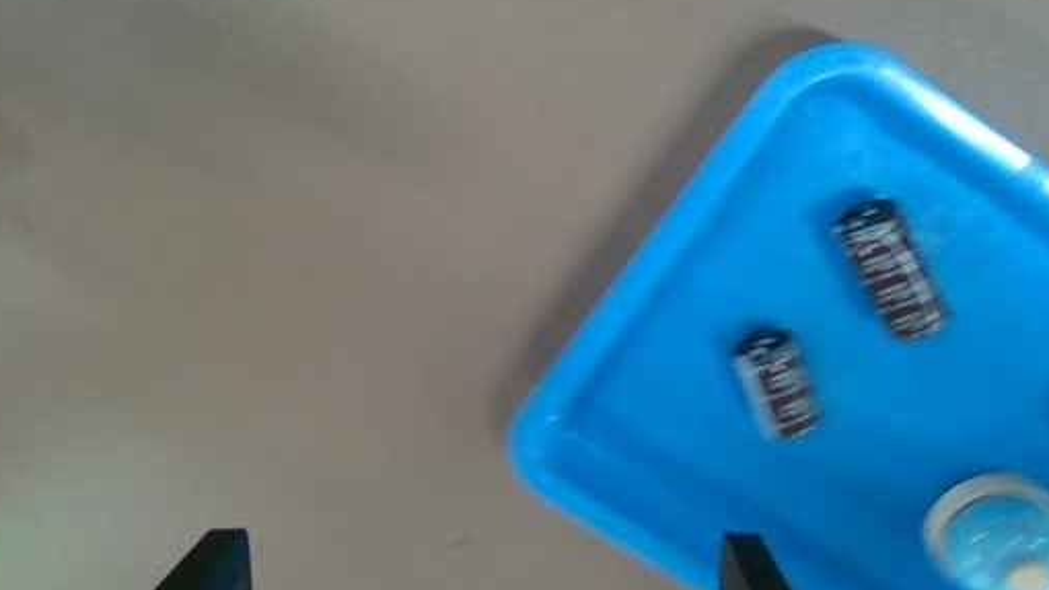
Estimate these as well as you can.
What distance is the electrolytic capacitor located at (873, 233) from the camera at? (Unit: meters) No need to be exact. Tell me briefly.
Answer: In this image, the depth of the electrolytic capacitor located at (873, 233) is roughly 0.34 m.
